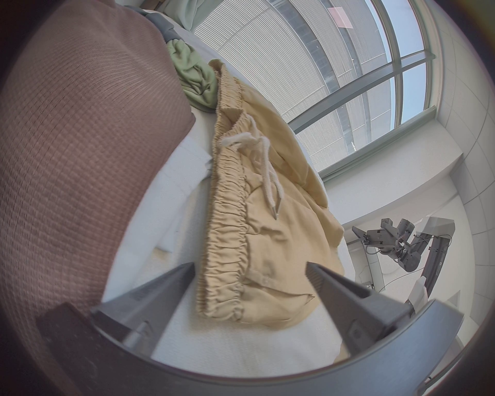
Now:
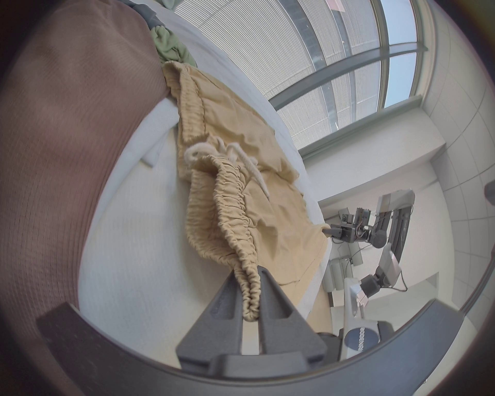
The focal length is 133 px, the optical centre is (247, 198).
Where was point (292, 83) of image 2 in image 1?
[308, 106]
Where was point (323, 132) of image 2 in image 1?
[340, 153]
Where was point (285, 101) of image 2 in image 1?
[303, 125]
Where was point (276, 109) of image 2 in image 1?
[295, 133]
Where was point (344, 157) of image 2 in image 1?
[363, 178]
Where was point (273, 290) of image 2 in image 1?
on the gripper
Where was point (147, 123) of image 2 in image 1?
[157, 189]
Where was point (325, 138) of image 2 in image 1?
[343, 159]
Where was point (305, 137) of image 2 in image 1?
[322, 159]
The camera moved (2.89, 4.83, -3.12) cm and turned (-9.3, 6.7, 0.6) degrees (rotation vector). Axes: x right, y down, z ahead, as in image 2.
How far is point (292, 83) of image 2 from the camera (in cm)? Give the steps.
Match in image 1: (308, 106)
Lens distortion: too large to triangulate
Depth ≈ 108.6 cm
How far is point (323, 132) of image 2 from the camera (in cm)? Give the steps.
Match in image 1: (340, 153)
Lens distortion: too large to triangulate
Depth ≈ 168.6 cm
